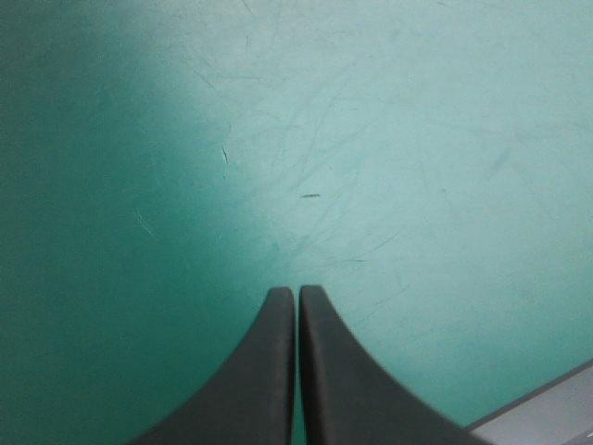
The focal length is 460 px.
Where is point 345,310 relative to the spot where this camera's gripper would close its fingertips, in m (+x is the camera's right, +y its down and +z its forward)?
(0.023, 0.021, 0.100)

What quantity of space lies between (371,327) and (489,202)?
0.09 meters

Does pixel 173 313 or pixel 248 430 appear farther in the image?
pixel 173 313

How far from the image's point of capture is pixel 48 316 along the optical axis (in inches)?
8.69

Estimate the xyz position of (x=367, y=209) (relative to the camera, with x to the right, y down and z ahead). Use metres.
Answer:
(0.038, 0.005, 0.232)

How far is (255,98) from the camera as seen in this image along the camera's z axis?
247mm

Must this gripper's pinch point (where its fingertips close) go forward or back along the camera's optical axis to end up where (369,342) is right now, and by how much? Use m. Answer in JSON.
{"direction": "forward", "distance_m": 0.096}

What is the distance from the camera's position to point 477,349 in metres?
0.21

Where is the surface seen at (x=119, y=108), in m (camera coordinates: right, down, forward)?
(-0.092, -0.049, 0.247)

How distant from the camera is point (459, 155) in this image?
0.24 m

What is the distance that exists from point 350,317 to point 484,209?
8.7 cm

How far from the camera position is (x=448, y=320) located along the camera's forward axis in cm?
21.8

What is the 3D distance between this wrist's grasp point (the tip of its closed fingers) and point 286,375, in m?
0.04

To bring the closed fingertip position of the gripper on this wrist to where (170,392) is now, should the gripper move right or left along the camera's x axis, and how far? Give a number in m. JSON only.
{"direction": "left", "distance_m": 0.057}

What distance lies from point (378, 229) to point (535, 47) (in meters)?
0.14

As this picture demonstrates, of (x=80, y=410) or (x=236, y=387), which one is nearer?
(x=236, y=387)

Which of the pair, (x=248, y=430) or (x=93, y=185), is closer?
(x=248, y=430)

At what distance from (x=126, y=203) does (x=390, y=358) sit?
0.491 feet

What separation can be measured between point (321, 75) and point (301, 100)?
1.8cm

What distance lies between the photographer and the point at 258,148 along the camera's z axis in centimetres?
24.0

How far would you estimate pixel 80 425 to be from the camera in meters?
0.21

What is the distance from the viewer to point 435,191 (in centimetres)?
23.4

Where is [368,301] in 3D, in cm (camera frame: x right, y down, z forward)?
(3.6, 4.9, 22.1)

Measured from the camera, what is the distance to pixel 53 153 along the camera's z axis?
0.24 metres
